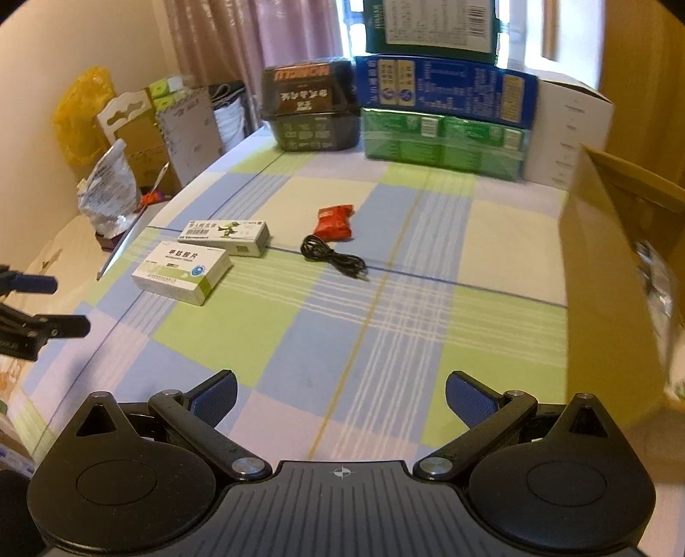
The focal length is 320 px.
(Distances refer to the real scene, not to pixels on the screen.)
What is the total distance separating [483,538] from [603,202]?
29.9 cm

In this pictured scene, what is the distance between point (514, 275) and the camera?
1.061ft

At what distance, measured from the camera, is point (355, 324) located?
0.305 metres

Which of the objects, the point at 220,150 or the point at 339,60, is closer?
the point at 339,60

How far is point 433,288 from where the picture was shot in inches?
12.73

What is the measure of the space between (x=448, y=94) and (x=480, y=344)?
0.365 m

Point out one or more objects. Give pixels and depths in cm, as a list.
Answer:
- brown cardboard carton (617, 274): 17.2 cm

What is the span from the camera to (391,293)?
1.070 ft

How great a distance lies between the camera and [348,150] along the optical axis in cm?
55.7

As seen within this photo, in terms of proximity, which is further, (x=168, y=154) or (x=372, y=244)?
(x=168, y=154)

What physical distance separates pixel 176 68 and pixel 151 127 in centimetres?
95.6

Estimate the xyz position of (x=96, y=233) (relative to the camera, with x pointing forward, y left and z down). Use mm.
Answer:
(919, 906, -234)

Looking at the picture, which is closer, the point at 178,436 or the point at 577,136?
the point at 178,436

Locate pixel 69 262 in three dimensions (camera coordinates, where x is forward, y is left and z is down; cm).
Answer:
(95.6, 111.2, -14.2)

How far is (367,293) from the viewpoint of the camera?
1.081ft

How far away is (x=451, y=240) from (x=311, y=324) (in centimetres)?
19.8

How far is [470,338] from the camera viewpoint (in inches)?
11.03

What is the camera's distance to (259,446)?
0.231m
